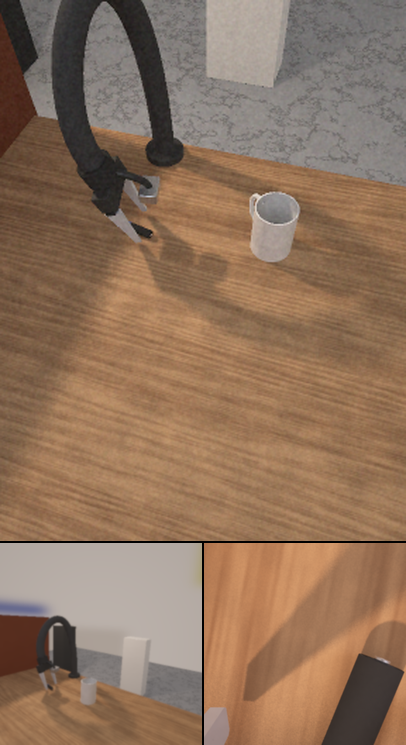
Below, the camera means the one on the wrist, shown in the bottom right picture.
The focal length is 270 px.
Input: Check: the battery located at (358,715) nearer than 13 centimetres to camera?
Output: yes
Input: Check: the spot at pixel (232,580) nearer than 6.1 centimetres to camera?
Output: no
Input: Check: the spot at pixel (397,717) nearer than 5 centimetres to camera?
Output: no
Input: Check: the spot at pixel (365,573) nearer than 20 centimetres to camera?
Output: yes
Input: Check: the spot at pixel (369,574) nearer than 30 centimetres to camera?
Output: yes
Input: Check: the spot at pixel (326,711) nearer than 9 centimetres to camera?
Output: no
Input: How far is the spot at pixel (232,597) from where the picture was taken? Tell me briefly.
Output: It's about 12.0 centimetres away.
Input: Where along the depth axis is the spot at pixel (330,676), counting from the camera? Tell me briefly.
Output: It's roughly 11.4 centimetres from the lens.
